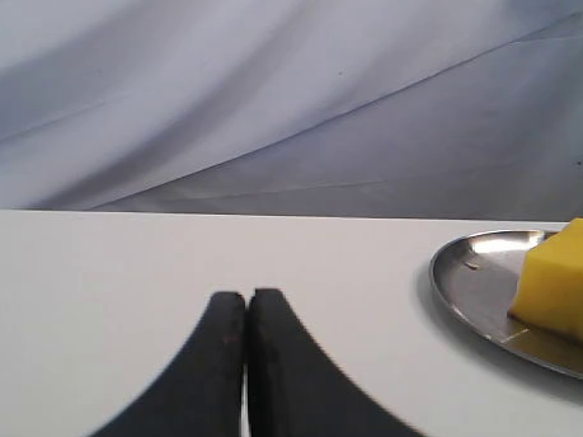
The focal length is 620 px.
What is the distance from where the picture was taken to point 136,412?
0.074 m

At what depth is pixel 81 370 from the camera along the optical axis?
415 mm

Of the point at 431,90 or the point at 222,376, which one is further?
the point at 431,90

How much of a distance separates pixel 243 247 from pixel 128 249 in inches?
4.22

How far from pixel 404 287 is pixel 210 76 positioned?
0.622 metres

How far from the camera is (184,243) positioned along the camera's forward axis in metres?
0.594

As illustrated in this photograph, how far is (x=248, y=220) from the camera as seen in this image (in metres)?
0.645

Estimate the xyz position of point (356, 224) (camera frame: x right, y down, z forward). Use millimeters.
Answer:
(66, 6, 650)

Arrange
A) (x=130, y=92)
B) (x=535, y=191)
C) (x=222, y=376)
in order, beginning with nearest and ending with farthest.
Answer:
(x=222, y=376) < (x=130, y=92) < (x=535, y=191)

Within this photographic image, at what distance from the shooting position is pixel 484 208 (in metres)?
1.222

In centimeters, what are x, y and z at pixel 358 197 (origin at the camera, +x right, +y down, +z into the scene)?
(12.7, -4.0, 119.5)

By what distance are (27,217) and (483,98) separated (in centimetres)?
82.1

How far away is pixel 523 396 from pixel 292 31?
2.478ft

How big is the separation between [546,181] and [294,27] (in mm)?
561

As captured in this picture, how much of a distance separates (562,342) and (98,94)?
788 millimetres

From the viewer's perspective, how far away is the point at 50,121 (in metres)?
0.998

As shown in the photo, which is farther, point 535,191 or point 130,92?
point 535,191

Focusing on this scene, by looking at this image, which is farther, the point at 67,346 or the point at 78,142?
the point at 78,142

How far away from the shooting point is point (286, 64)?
1051 millimetres

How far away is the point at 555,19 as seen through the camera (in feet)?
3.539

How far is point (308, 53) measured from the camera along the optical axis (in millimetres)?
1049

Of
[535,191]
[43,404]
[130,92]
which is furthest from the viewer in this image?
[535,191]

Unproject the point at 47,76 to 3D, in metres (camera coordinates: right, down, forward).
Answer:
(-0.387, -0.225, 0.962)
